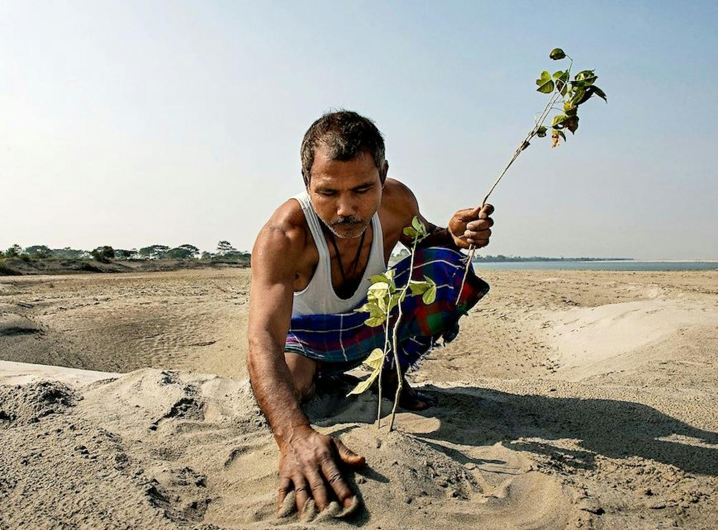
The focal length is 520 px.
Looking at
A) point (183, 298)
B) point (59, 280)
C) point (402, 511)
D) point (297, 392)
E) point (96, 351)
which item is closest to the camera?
point (402, 511)

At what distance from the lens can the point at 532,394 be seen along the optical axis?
3.02 meters

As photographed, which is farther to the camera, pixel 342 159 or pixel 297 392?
pixel 297 392

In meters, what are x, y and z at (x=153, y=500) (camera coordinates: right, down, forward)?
(-0.59, 0.68, 1.50)

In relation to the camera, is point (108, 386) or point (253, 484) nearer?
point (253, 484)

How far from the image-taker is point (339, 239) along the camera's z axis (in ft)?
8.29

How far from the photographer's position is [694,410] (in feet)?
8.72

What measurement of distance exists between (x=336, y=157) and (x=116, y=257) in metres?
24.9

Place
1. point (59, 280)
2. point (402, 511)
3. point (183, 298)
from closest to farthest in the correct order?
point (402, 511), point (183, 298), point (59, 280)

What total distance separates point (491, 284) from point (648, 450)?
10994mm

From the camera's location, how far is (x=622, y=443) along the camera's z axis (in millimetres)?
2213

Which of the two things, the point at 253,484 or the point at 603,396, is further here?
the point at 603,396

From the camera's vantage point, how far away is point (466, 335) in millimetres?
6152

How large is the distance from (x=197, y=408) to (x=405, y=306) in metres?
1.15

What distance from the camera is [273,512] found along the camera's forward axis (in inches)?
59.5

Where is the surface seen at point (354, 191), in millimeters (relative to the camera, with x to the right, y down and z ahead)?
(-20, -308, 2156)

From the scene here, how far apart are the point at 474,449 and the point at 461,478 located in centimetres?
38

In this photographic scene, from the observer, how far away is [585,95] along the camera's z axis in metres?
1.94

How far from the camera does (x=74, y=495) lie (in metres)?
1.52

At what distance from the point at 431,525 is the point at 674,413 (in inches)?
71.4

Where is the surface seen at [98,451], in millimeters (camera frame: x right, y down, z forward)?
(-905, 649, 1802)

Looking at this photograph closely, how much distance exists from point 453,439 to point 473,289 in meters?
0.83

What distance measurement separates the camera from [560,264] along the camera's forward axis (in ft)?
221
